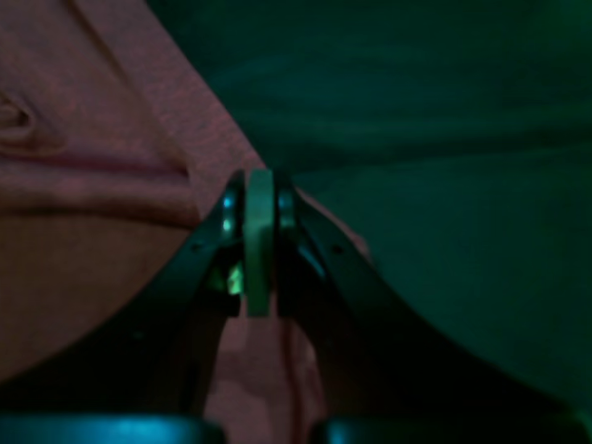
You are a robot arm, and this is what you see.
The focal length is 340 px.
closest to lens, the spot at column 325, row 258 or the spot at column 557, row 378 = The spot at column 325, row 258
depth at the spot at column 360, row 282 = 7.1 cm
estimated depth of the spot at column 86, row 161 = 15.8 cm
